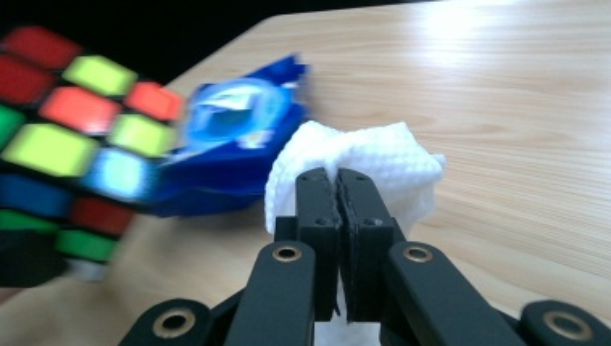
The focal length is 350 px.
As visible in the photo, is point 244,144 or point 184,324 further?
point 244,144

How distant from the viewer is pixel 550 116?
23.4 cm

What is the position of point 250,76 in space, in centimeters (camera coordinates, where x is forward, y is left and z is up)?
(37.0, 5.8, 10.2)

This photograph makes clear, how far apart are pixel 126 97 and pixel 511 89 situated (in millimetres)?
267

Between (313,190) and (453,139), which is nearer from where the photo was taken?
(313,190)

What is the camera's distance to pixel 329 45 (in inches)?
17.78

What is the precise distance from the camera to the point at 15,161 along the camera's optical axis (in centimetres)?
9.8

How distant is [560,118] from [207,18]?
1.241 m

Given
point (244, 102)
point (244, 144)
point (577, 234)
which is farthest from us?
point (244, 102)

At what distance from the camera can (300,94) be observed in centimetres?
27.3

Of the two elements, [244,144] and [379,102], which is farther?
[379,102]

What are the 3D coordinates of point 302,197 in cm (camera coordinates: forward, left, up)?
(8.8, 0.1, -0.6)

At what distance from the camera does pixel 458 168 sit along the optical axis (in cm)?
22.6

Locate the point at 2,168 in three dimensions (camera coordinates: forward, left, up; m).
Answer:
(0.098, 0.086, 0.001)

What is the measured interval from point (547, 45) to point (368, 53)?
0.552 feet

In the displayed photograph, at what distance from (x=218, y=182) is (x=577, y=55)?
0.290 m

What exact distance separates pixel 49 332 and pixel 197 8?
120.0 cm

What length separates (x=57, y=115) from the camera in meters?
0.109

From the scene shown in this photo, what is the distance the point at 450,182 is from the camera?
218mm

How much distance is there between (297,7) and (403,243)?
153.6 centimetres

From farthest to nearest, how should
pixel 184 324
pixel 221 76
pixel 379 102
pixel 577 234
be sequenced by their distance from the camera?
pixel 221 76
pixel 379 102
pixel 577 234
pixel 184 324

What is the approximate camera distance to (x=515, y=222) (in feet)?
0.605

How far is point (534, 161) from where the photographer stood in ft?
0.690
